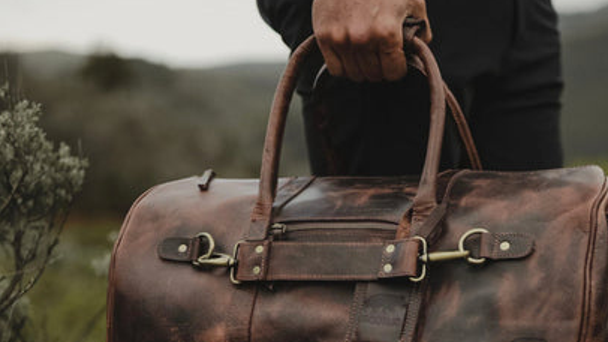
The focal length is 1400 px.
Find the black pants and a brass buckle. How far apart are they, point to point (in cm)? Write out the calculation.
Black pants: pixel (393, 141), depth ≈ 148.7 cm
Brass buckle: pixel (447, 254), depth ≈ 131.8 cm
Offset across the image ≈ 14.1 cm
Depth offset = 148.7 − 131.8 = 16.9 cm
Total distance = √(offset across the image² + depth offset²) = √(14.1² + 16.9²) = 22.0 cm
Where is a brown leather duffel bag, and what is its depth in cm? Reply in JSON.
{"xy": [391, 323], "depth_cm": 131.4}
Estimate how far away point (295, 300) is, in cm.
135.4
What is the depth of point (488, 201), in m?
1.358
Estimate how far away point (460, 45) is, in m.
1.475
